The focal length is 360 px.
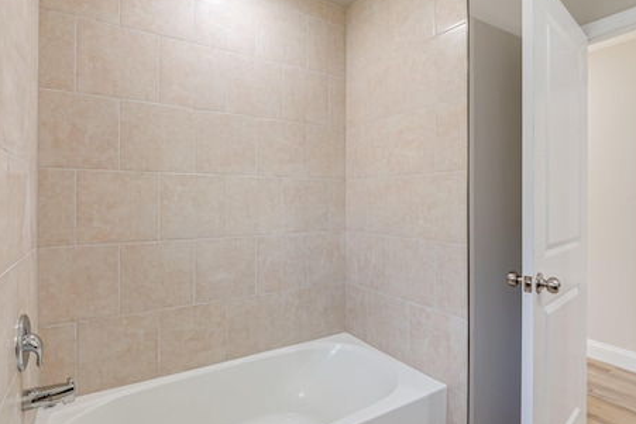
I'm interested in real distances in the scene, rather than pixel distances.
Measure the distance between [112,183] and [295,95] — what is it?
1.06 metres

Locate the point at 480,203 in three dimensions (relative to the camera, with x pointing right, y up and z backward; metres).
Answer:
(0.71, 0.04, -1.60)

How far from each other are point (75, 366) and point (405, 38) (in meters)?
2.12

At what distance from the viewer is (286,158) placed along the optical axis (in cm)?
201

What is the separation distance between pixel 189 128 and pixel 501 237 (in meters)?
1.55

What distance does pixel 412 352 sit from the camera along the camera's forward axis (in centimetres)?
180

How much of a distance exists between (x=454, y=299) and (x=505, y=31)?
126 cm

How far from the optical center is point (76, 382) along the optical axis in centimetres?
149

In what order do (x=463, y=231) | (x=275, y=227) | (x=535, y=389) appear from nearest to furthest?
(x=535, y=389), (x=463, y=231), (x=275, y=227)

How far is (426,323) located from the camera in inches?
67.9

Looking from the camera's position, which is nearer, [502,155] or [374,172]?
[502,155]

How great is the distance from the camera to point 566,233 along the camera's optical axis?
1.55 meters

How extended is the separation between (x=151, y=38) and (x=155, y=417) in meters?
1.70

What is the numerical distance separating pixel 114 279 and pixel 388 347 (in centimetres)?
139

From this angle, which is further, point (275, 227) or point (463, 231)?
point (275, 227)

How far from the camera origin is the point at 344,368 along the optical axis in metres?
1.98

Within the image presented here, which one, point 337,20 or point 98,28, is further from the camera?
point 337,20

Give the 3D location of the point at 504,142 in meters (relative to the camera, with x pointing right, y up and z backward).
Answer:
(0.87, 0.32, -1.70)

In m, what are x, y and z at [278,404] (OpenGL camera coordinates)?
(-0.21, -1.03, -1.92)

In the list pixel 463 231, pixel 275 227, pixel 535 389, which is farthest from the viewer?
pixel 275 227

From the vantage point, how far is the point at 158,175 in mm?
1632

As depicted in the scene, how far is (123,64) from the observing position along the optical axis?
154 centimetres

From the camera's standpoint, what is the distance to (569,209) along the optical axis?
1.57 m
